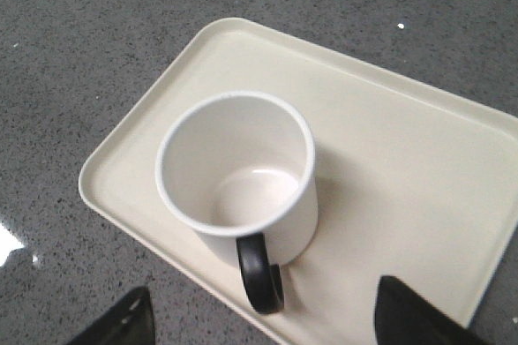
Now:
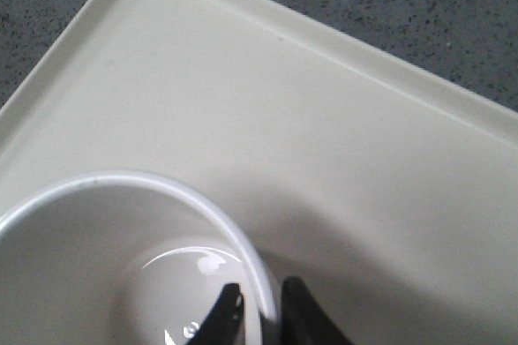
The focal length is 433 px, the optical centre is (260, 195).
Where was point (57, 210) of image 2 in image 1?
[206, 114]
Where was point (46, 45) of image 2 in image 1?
[160, 70]
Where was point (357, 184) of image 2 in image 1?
[354, 135]
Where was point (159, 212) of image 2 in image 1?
[250, 124]
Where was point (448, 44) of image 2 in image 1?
[405, 61]
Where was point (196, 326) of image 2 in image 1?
[260, 210]
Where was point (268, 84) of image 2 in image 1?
[299, 85]
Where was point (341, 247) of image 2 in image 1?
[345, 168]
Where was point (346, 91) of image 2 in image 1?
[345, 87]
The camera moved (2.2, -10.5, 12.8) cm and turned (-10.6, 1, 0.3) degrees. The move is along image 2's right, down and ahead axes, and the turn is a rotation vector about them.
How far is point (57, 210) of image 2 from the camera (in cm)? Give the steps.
Same point in image 1: (206, 114)
Lens distortion: small
Without the rotation = (206, 114) rotated by (10.6, -1, -0.3) degrees = (194, 27)
Disparity in y = 27 − 210 = -183 px
Pixels from centre = 27 − 195 = -168 px
Depth = (focal length × move down − pixels from centre × move ahead) / disparity = (433 × (-10.5) − (-168) × 12.8) / (-183) = (-4546.5 − (-2150.4)) / (-183) = -2396.1 / (-183) = 13.1 cm
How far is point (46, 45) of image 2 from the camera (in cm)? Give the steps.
Same point in image 1: (160, 70)
Lens distortion: small
Without the rotation = (160, 70) rotated by (10.6, -1, -0.3) degrees = (143, -23)
Disparity in x = 143 − 46 = 97 px
Pixels from centre = 143 − 260 = -117 px
Depth = (focal length × move right − pixels from centre × move ahead) / disparity = (433 × 2.2 − (-117) × 12.8) / 97 = (952.6 − (-1497.6)) / 97 = 2450.2 / 97 = 25.3 cm
